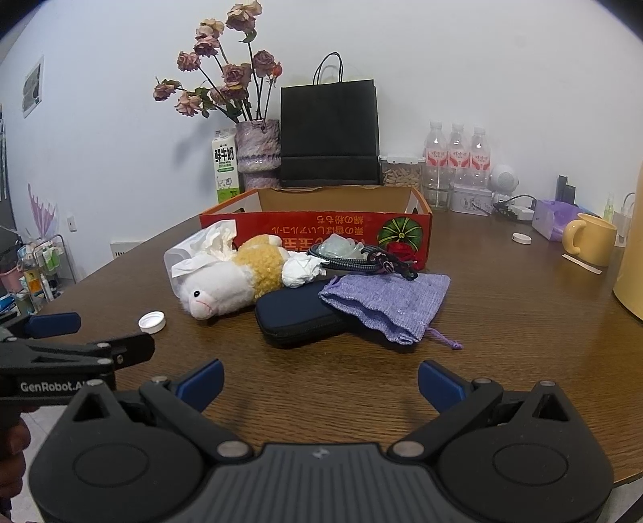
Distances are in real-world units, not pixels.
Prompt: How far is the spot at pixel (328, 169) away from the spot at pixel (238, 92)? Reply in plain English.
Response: 12in or so.

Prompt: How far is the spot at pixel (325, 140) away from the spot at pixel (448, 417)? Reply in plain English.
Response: 30in or so.

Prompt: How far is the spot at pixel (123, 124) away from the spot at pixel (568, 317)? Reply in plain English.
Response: 58in or so.

